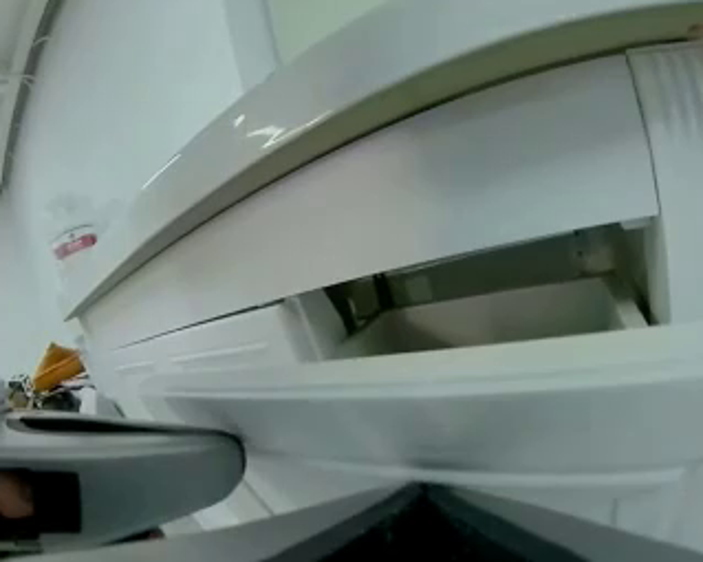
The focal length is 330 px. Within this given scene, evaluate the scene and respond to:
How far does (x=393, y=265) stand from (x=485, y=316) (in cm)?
13.5

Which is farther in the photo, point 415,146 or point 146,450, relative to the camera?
point 415,146

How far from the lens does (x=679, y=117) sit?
0.11 meters

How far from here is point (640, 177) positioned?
0.13 m

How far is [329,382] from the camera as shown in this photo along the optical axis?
0.363 ft

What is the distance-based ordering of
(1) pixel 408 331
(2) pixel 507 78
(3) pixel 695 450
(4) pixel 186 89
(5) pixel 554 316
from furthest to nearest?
(4) pixel 186 89 > (1) pixel 408 331 > (5) pixel 554 316 > (2) pixel 507 78 > (3) pixel 695 450

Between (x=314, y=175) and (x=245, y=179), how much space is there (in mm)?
48

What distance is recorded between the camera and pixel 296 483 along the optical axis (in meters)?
0.13

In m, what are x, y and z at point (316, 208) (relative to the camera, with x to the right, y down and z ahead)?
(-0.025, -0.051, 0.241)

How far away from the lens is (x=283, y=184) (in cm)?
24.9

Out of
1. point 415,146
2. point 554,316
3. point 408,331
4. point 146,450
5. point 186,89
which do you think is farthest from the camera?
point 186,89

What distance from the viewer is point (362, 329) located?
0.34m

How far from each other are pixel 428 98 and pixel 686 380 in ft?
0.58

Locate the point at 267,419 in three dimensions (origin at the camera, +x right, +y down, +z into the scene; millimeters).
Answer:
(-34, 53, 125)

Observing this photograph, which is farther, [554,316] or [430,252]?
[554,316]

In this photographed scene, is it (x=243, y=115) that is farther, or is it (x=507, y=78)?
(x=243, y=115)

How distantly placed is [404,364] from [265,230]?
20.1 centimetres

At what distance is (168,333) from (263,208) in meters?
0.26

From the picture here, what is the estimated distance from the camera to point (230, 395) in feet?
0.44

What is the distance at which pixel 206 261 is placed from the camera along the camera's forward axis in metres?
0.33

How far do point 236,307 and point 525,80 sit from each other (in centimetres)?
29.4

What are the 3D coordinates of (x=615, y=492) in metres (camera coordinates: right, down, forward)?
(0.074, 0.061, 0.063)

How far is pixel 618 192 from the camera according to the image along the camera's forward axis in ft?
0.45
